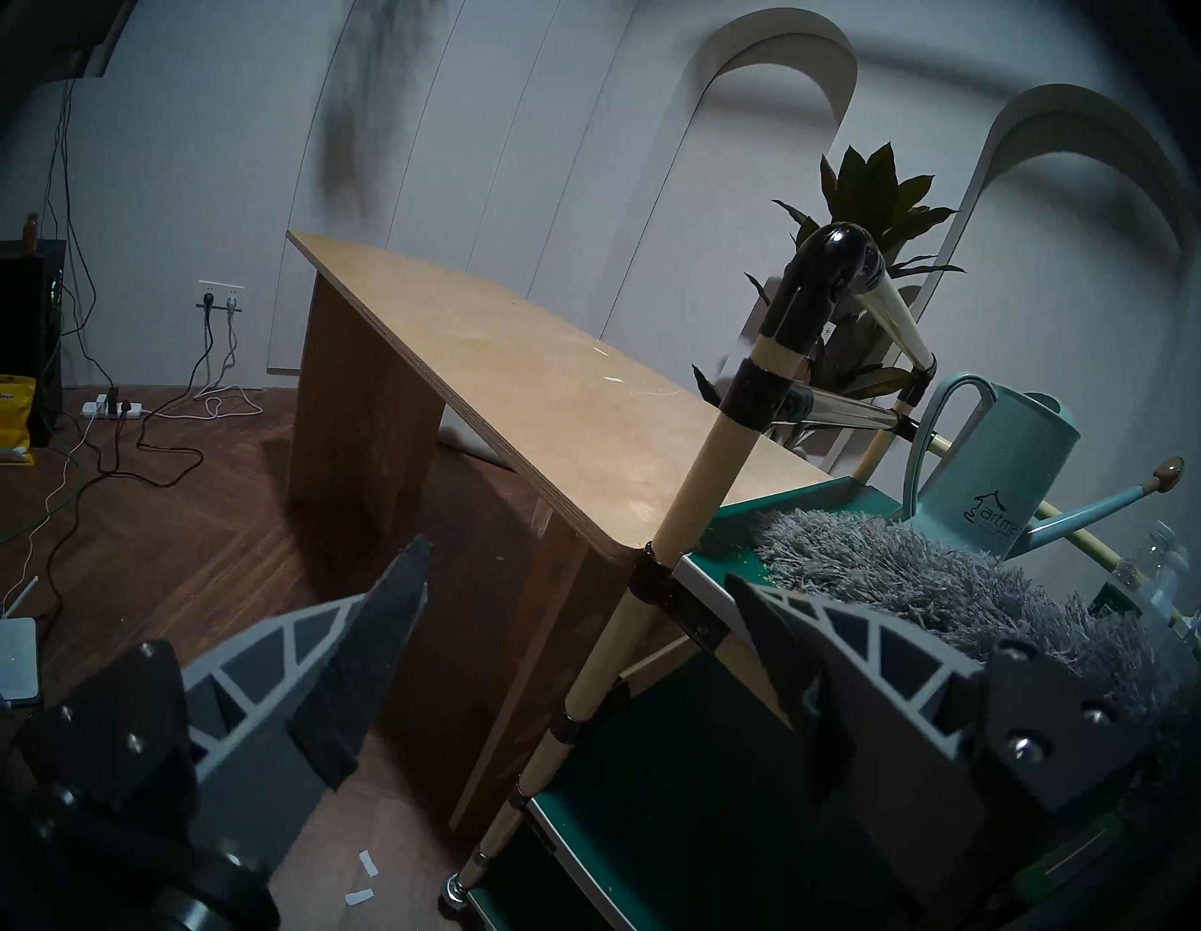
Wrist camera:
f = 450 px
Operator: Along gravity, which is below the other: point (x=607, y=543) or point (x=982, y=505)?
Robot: point (x=607, y=543)
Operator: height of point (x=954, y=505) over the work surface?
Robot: 99 millimetres
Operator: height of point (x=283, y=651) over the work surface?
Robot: 93 millimetres
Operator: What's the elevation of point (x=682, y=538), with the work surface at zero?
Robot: 33 millimetres
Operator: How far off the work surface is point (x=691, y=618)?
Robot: 0 millimetres
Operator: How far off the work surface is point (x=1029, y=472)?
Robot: 166 millimetres
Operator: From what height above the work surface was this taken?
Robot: 167 millimetres
